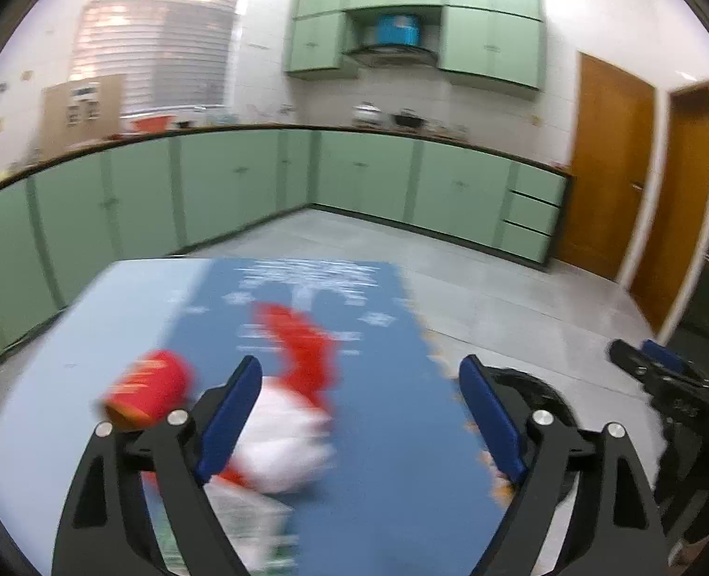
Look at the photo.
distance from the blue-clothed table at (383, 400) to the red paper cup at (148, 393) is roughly 20.5cm
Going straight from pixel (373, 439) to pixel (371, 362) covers 9.4cm.
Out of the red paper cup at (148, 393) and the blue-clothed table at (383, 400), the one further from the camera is the blue-clothed table.
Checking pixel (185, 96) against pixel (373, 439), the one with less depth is pixel (373, 439).
